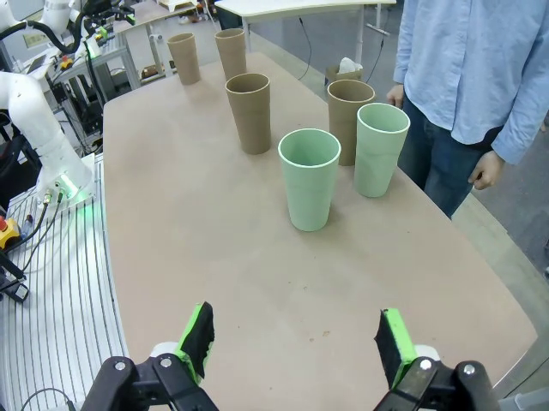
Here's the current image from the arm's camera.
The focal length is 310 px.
<question>Report the depth value at the point at <364, 272>. Use millimeters. Return JSON.</question>
<answer>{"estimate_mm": 468}</answer>
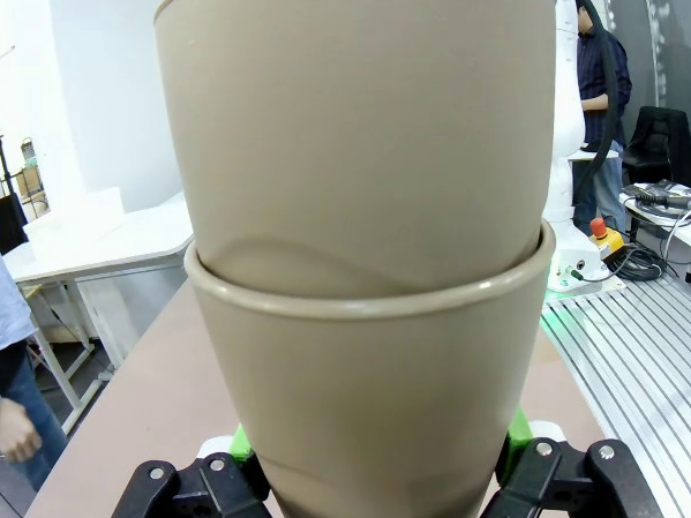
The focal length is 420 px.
<question>Report the depth value at the point at <247, 204>. Use millimeters. Return JSON.</question>
<answer>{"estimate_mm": 64}</answer>
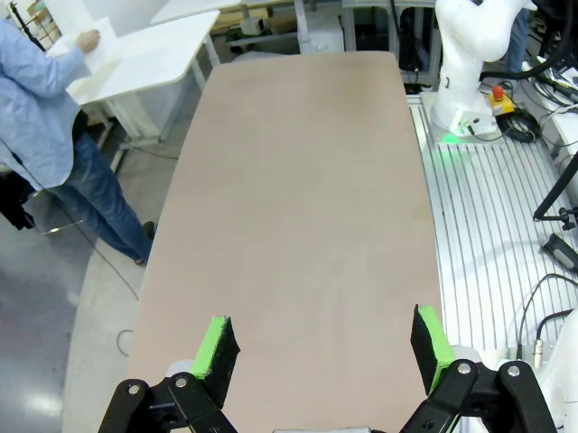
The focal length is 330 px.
<question>Report the depth value at the point at <327, 143>. Use millimeters. Return JSON.</question>
<answer>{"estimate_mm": 764}</answer>
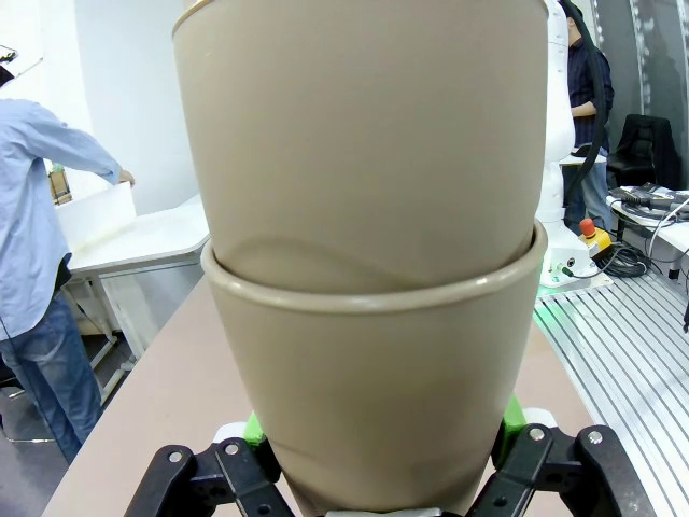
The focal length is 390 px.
<question>Report the depth value at the point at <508, 322>. Use millimeters. Return JSON.</question>
<answer>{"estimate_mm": 72}</answer>
